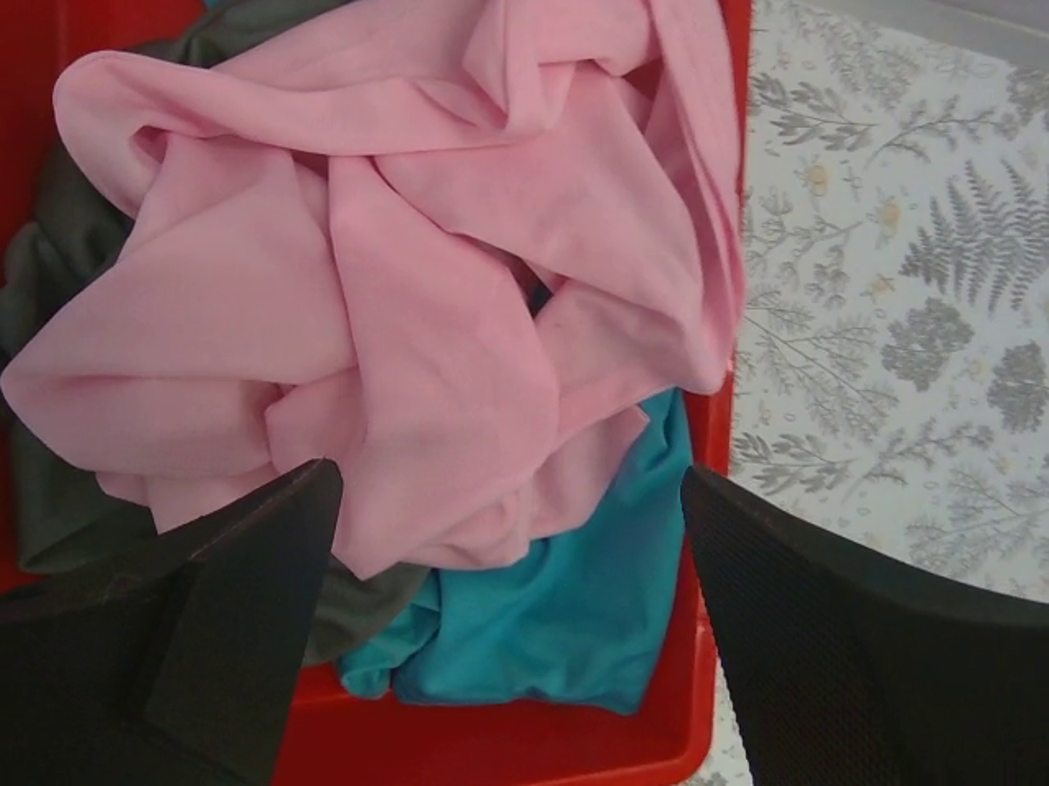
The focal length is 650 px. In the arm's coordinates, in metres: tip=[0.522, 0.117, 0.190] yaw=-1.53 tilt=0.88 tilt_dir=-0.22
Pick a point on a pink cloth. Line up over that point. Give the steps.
Pink cloth: at (336, 192)
Going straight down, the gripper lands at: (443, 444)
Error right in the picture ≈ -0.033 m
Error up in the picture ≈ 0.087 m
Picture right, in the arm's axes = (cos(yaw), sin(yaw)) = (cos(-1.53), sin(-1.53)) = (0.041, -0.999)
Picture up, in the arm's axes = (-sin(yaw), cos(yaw)) = (0.999, 0.041)
Move = error right * picture right + error up * picture up = -0.033 * (0.041, -0.999) + 0.087 * (0.999, 0.041) = (0.086, 0.037) m
New position = tip + move = (0.522, 0.117) + (0.086, 0.037) = (0.608, 0.154) m
Length of the move = sqrt(0.086^2 + 0.037^2) = 0.094 m
Already lined up (within 0.02 m)? 0.094 >= 0.02, so no
